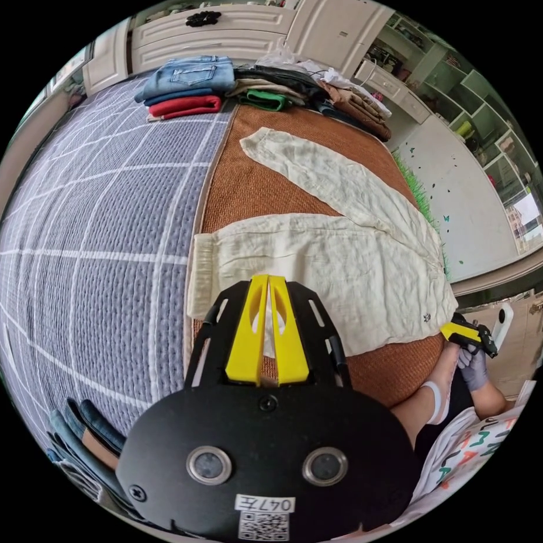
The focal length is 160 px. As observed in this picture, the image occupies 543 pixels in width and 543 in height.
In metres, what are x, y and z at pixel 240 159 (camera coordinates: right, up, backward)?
(-0.082, 0.300, -0.379)

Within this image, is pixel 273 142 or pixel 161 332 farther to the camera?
pixel 273 142

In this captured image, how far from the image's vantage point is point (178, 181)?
1.032 feet

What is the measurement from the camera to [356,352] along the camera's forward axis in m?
0.286

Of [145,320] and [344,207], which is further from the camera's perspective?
[344,207]

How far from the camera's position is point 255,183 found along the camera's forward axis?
36.1cm

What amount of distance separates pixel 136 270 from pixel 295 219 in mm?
332

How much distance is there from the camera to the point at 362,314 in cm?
31.5

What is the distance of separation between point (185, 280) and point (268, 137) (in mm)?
475

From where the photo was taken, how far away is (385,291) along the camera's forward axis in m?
0.348

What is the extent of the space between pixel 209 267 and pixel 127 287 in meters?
0.162

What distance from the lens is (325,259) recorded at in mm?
336

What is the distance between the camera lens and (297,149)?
16.67 inches

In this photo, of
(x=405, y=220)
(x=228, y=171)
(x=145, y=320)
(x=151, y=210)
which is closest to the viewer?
(x=145, y=320)

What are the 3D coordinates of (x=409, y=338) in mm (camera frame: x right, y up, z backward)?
(366, -173, -319)

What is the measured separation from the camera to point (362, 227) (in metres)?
0.390

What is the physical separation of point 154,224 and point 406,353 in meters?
0.671

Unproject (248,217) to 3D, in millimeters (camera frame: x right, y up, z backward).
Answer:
(-48, 111, -326)

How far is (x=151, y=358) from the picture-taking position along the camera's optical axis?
0.203m

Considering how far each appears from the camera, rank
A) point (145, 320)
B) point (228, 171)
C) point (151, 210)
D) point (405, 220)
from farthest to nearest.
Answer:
1. point (405, 220)
2. point (228, 171)
3. point (151, 210)
4. point (145, 320)

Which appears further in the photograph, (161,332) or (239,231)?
(239,231)

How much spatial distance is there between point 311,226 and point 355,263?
13.4cm

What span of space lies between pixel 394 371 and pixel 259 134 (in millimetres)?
760
